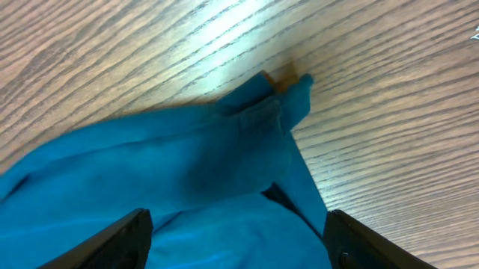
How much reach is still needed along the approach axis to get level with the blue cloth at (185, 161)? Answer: roughly 10.1 centimeters
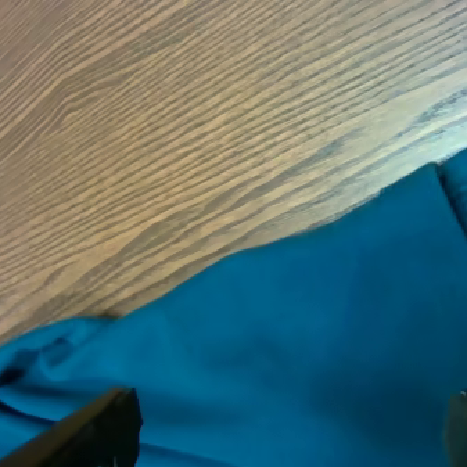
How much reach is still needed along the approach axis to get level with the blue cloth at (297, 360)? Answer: roughly 8.8 centimeters
